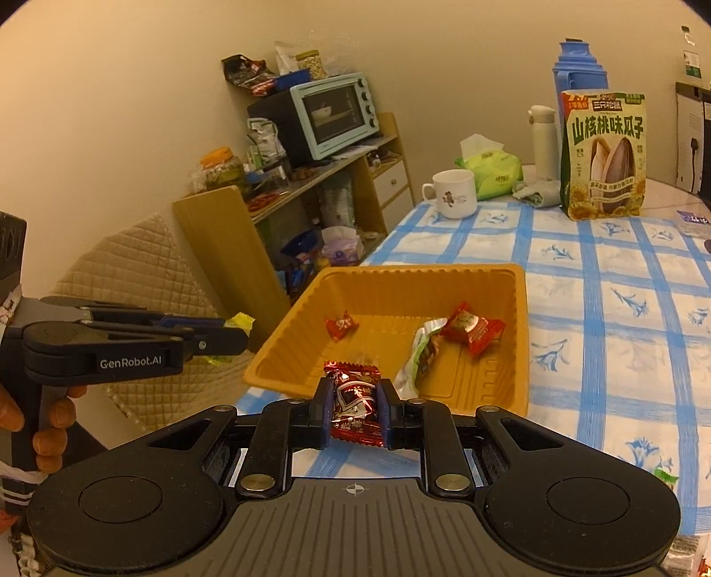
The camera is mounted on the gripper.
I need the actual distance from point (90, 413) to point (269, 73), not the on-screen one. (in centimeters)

They're about 146.9 cm apart.

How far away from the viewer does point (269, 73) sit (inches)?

It's about 43.4 in away.

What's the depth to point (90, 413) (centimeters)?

It's about 81.8 cm away.

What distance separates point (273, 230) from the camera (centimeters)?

About 135.9 cm.

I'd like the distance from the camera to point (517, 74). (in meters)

0.904 m.

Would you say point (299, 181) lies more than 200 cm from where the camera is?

no

